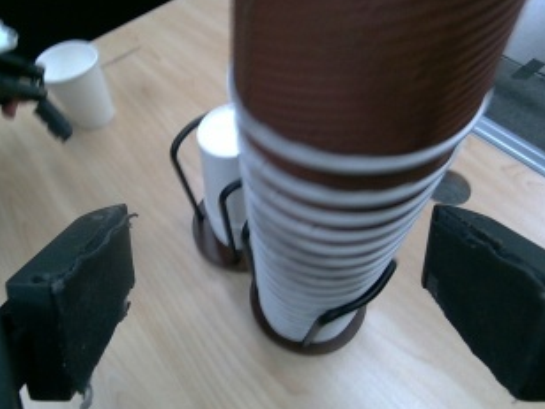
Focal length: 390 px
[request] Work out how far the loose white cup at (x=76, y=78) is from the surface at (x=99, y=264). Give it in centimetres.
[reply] 44.8 centimetres
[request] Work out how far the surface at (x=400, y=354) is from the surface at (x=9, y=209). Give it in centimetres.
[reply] 45.5 centimetres
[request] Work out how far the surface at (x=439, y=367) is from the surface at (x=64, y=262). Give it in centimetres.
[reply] 34.9 centimetres
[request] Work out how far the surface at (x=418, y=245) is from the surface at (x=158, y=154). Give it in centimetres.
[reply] 31.8 centimetres
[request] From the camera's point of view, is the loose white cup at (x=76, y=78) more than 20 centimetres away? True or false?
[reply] True
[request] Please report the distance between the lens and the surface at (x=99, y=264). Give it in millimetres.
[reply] 75 millimetres
